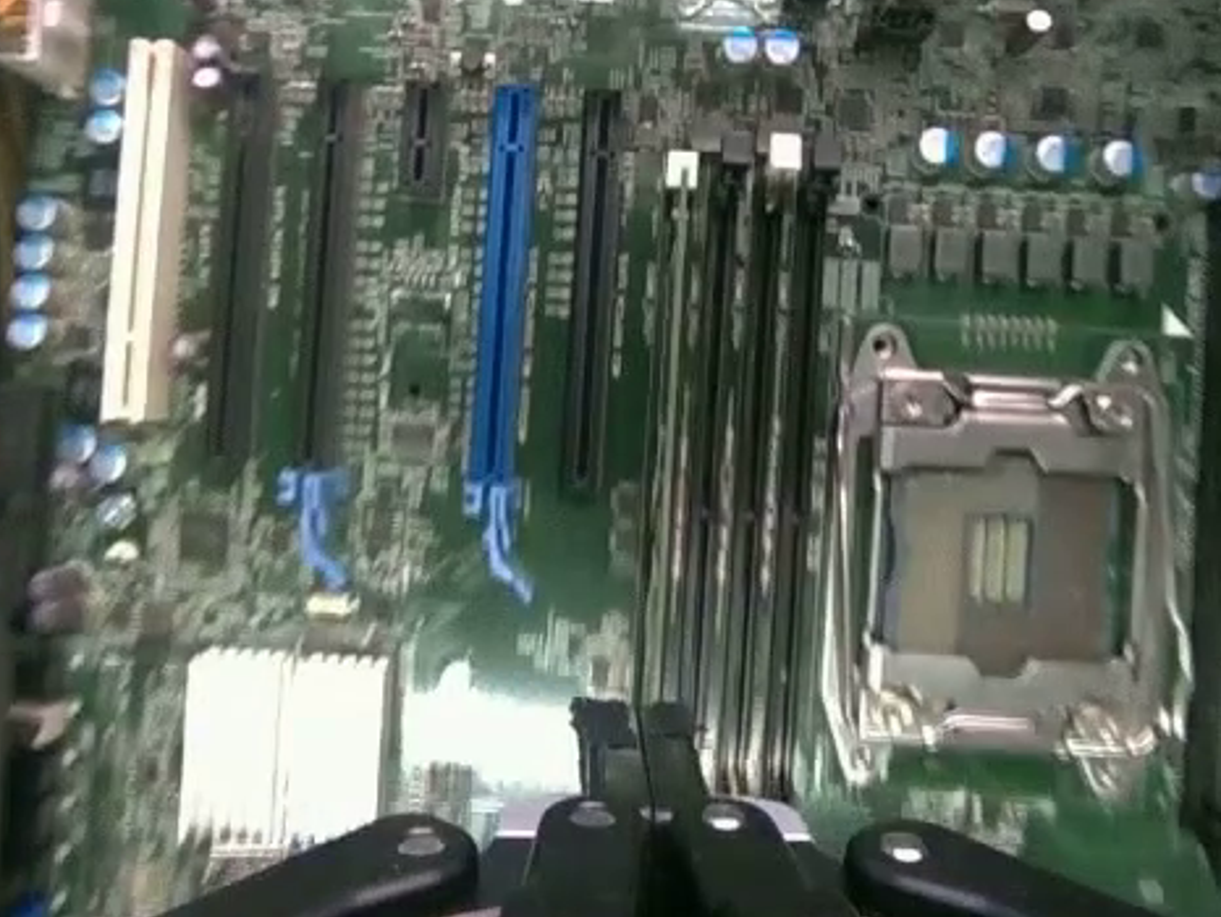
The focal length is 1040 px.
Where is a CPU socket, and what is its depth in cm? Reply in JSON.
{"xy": [1002, 617], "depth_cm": 23.0}
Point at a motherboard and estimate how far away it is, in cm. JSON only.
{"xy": [829, 339], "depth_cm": 23.6}
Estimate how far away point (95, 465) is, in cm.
23.2
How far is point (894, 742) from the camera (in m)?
0.23
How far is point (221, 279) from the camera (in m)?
0.24
